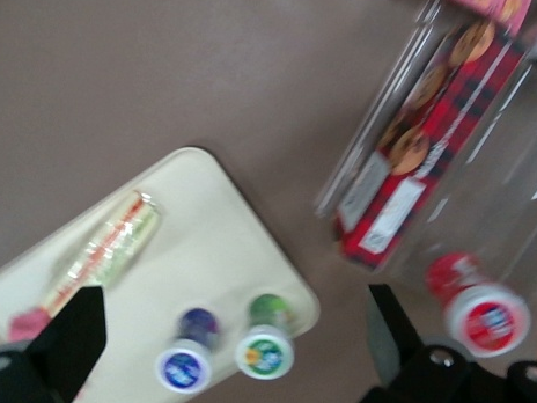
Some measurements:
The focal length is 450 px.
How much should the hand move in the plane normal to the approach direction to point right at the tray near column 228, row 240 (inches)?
2 to the left, 5 down
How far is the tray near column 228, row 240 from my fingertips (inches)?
15
